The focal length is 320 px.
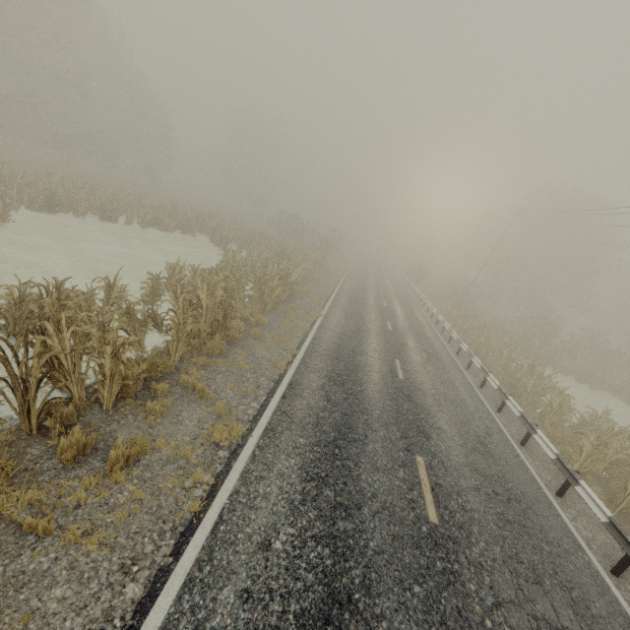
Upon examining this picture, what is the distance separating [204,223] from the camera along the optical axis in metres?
26.5

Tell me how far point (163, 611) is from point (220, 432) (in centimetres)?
298

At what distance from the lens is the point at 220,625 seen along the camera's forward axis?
3.46 metres

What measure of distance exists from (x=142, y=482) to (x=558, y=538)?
8.14 m

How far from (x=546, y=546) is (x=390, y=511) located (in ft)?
11.2

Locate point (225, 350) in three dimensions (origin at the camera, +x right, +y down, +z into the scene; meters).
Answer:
(-2.68, 1.08, 9.48)

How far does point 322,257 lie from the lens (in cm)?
2927

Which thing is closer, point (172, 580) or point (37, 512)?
point (172, 580)

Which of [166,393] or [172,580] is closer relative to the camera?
[172,580]

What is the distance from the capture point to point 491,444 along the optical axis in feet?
30.2

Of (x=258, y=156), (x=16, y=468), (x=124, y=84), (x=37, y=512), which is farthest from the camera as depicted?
(x=258, y=156)

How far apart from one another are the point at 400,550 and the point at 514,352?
1661cm

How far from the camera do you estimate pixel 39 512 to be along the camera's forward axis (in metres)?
4.04

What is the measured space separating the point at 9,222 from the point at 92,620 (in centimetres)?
1872

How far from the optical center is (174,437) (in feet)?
19.2

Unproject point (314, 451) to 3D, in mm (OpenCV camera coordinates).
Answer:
(-10, 2785, 6434)

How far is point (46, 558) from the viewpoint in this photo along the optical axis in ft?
12.0

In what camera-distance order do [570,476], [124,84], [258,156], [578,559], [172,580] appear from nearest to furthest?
[172,580], [578,559], [570,476], [124,84], [258,156]

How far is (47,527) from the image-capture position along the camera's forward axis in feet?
12.5

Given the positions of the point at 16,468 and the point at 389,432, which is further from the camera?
the point at 389,432

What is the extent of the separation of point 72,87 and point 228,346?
31.6 metres
